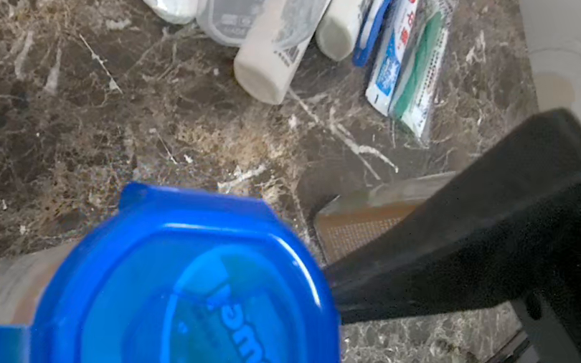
viewer distance to the spot at pixel (494, 18) (inches):
22.9
measured distance the spot at pixel (507, 64) to the spot at pixel (155, 292) (inches):
22.1
range to the spot at pixel (311, 20) (inches):
13.0
